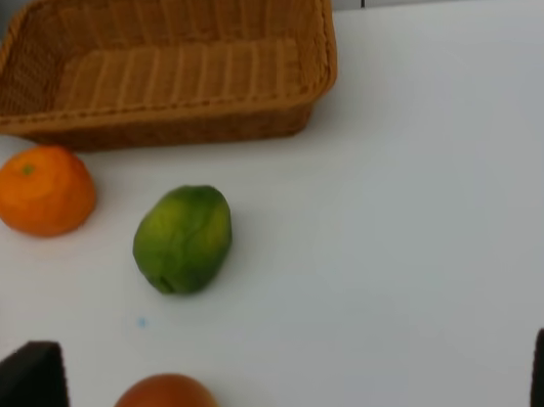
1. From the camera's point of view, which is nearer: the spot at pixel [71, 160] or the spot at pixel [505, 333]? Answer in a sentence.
Looking at the spot at pixel [71, 160] and the spot at pixel [505, 333], the camera sits closer to the spot at pixel [505, 333].
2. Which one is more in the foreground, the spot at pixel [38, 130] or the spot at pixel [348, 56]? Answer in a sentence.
Weighing the spot at pixel [38, 130] against the spot at pixel [348, 56] for camera distance, the nearer is the spot at pixel [38, 130].
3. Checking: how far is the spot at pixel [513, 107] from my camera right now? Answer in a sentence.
Relative to the camera, the spot at pixel [513, 107] sits at a depth of 54 centimetres.
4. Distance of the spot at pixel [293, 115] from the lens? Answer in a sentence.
Along the camera's viewing axis, the spot at pixel [293, 115] is 51 centimetres out.
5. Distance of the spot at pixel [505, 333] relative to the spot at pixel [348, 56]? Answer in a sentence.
Measured in 3D, the distance from the spot at pixel [348, 56] to the spot at pixel [505, 333] is 32 centimetres.
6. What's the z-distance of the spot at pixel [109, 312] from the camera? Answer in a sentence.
From the look of it, the spot at pixel [109, 312] is 44 centimetres from the camera.
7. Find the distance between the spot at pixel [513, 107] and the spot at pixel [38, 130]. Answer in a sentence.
Going straight from the spot at pixel [513, 107] to the spot at pixel [38, 130] covers 39 centimetres.
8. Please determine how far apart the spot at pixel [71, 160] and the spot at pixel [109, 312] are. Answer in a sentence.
distance from the spot at pixel [71, 160] to the spot at pixel [109, 312] is roughly 13 centimetres
